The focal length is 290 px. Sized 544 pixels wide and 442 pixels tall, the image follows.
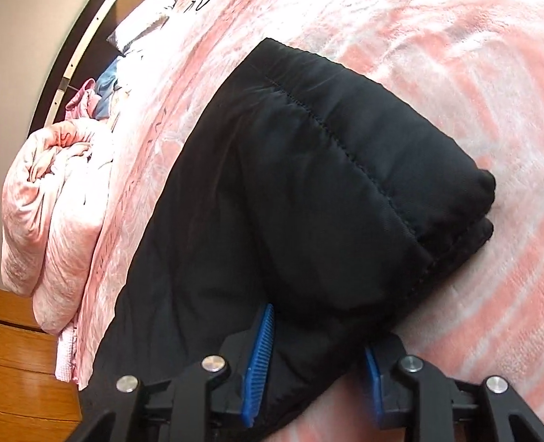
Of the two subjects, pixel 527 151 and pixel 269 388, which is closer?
pixel 527 151

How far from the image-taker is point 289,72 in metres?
0.14

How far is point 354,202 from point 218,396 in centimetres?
6.9

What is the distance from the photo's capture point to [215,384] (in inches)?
2.74

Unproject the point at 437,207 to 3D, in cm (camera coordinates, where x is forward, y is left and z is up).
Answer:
(6.8, -4.4, 0.4)

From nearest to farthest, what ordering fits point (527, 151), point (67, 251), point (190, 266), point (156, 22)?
point (527, 151)
point (190, 266)
point (67, 251)
point (156, 22)

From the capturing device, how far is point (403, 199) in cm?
7.5

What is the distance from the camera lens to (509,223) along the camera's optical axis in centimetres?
6.7

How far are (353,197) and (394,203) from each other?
0.046 feet

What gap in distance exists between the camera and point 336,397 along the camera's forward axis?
98mm

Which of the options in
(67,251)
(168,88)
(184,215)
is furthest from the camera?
(67,251)

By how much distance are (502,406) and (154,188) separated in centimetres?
38.8

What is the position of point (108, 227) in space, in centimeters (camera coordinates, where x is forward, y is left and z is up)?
(59.2, 37.8, -0.8)

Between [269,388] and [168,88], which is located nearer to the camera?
[269,388]

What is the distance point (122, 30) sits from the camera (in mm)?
1197

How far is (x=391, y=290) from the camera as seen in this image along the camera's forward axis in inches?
2.94

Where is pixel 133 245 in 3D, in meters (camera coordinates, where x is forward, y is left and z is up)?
(0.378, 0.198, -0.031)

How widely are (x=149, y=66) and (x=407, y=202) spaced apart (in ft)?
3.96

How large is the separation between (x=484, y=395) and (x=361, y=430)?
5.5cm

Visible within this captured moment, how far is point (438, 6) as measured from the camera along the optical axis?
0.11 meters

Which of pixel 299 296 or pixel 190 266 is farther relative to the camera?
pixel 190 266

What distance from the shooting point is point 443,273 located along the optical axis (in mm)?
76

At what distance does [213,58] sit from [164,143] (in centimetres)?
13.4
